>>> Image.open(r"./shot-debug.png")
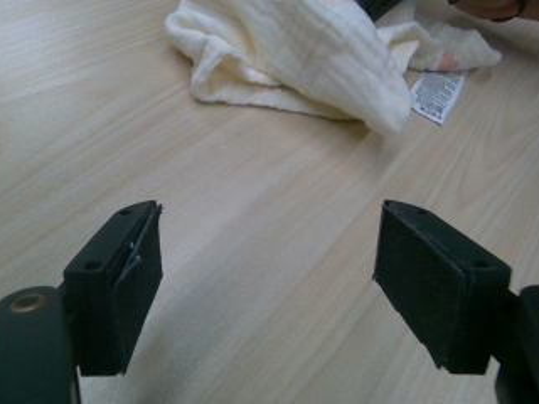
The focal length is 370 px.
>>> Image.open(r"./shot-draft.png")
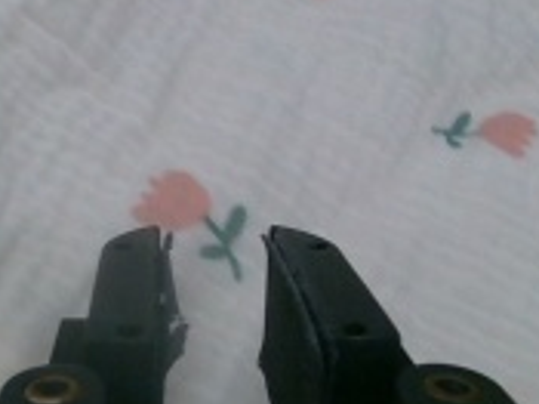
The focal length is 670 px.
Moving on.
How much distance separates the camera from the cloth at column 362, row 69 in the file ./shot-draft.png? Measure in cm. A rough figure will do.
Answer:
about 19 centimetres
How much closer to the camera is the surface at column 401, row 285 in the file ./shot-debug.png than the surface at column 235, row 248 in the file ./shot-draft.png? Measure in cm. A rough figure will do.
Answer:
6 centimetres
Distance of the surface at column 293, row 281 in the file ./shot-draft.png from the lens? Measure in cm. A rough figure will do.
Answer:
about 9 centimetres
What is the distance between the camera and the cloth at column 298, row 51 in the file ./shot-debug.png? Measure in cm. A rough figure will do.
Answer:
about 20 centimetres
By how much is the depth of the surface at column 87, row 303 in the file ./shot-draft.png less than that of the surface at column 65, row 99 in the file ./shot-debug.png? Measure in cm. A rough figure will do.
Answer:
4 centimetres
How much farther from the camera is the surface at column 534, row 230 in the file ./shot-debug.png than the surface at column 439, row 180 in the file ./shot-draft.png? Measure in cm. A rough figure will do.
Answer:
3 centimetres
